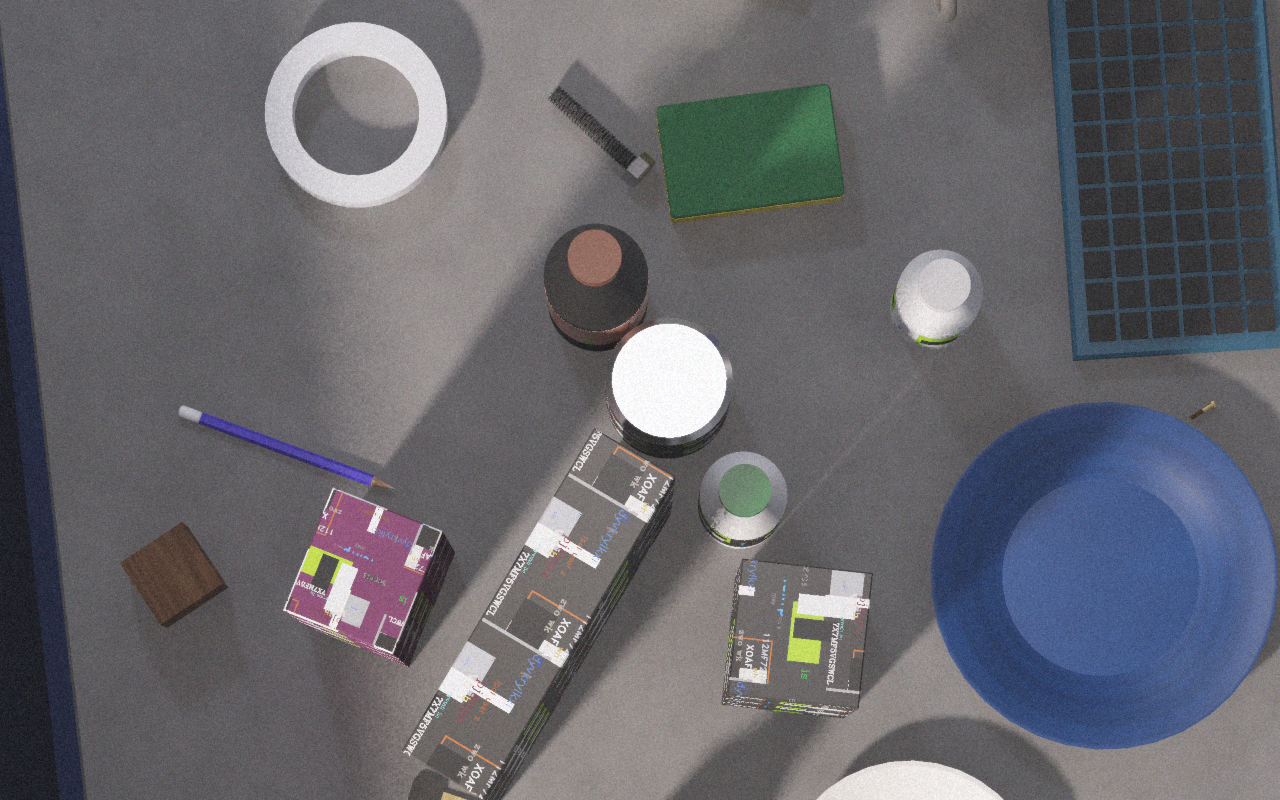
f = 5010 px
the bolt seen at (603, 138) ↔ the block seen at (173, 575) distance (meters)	0.37
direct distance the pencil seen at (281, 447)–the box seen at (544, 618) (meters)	0.36
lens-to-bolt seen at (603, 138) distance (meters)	3.00
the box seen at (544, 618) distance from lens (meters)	2.68
